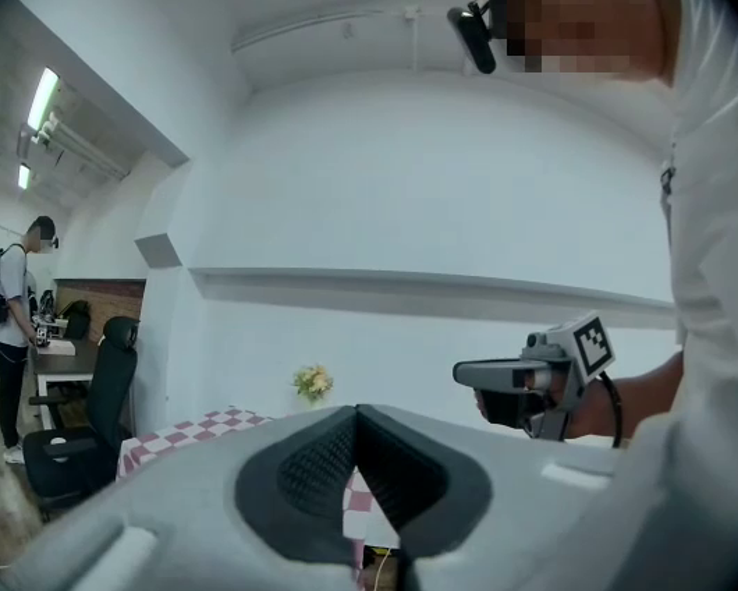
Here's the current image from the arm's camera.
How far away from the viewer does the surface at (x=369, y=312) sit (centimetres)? ~96.1cm
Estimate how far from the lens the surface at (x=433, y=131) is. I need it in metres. ~0.972m
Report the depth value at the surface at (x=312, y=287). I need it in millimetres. ~1016mm
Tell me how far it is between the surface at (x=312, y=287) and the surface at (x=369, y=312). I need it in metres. ~0.311m
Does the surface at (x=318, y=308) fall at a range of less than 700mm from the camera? No
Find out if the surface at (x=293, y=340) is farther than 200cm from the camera No
